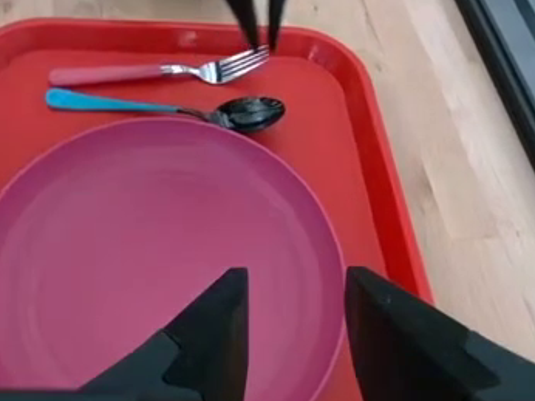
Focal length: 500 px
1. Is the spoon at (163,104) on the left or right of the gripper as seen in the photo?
left
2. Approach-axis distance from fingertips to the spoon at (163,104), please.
341mm
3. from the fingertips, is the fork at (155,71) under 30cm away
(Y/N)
N
